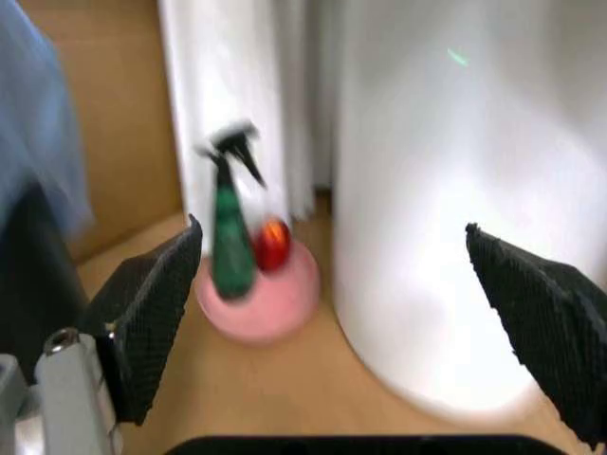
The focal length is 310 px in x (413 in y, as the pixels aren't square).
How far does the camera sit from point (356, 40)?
34.2cm

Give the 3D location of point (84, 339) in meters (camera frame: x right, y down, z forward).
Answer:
(-0.048, 0.019, 0.069)

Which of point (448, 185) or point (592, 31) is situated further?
point (448, 185)

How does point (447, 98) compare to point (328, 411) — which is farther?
point (328, 411)

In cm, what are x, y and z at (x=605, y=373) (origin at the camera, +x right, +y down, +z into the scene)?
(6.9, 2.4, 6.9)

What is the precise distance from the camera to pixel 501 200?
0.286 metres

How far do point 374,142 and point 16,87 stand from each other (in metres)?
0.305

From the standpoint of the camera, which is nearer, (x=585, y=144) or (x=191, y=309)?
(x=585, y=144)

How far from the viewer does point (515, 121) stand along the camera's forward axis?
0.257 m

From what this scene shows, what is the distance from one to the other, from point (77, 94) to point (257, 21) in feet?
1.155

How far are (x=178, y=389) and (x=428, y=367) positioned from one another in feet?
1.133

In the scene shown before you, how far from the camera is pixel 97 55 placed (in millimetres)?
563

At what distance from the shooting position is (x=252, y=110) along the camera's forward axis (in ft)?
1.788

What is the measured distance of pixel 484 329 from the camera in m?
0.351

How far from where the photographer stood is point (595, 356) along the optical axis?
0.069 m

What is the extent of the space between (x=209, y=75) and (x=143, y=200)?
0.993 ft

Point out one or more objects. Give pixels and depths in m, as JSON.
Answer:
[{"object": "green spray bottle", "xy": [229, 241], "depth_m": 0.520}]

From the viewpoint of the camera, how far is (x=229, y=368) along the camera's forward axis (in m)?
0.467
